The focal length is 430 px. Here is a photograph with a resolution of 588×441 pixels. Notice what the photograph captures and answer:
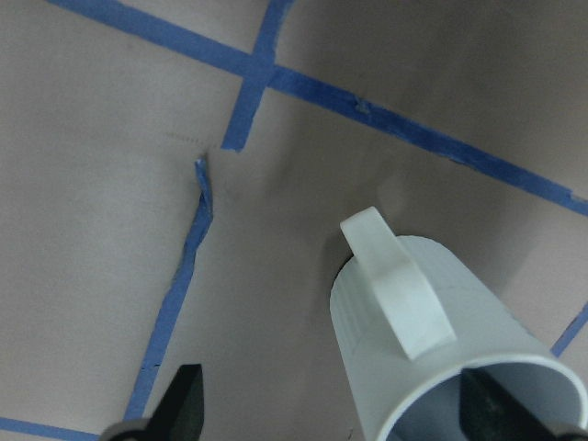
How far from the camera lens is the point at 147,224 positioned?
0.672ft

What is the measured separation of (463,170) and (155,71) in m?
0.152

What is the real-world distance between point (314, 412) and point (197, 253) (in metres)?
0.136

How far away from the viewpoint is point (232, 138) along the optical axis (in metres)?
0.193

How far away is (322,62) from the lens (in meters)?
0.184

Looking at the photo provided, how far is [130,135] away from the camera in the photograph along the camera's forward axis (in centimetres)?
18.7

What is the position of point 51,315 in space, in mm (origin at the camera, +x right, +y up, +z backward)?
(-126, -48, -219)

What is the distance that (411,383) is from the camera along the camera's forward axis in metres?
0.138

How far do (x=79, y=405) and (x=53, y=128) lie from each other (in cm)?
16.2

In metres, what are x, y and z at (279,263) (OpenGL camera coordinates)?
(-0.009, -0.021, -0.223)

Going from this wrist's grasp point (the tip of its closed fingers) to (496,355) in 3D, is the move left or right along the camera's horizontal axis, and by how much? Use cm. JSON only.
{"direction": "right", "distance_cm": 5.2}

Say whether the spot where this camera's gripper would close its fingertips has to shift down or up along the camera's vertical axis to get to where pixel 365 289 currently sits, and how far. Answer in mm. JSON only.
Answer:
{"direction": "up", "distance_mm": 27}

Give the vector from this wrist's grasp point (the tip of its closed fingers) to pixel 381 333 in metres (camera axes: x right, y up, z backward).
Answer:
(0.020, 0.015, -0.003)

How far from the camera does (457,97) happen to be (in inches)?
7.80

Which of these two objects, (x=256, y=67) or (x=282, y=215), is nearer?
(x=256, y=67)

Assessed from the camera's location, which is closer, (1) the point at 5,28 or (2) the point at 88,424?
(1) the point at 5,28

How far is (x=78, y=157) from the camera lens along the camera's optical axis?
0.188m

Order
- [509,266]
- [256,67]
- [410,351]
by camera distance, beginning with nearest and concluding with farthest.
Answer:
[410,351], [256,67], [509,266]

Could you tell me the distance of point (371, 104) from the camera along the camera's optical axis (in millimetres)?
194

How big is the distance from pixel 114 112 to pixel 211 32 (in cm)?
5.3

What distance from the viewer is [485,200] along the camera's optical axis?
223 millimetres

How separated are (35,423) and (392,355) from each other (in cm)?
22.1

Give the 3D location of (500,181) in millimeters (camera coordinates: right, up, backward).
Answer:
(105, 21, -219)

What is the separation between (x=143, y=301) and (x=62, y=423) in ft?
0.330

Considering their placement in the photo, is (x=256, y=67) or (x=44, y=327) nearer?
(x=256, y=67)

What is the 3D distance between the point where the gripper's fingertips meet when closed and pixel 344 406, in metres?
0.131

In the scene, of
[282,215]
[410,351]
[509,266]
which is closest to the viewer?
[410,351]
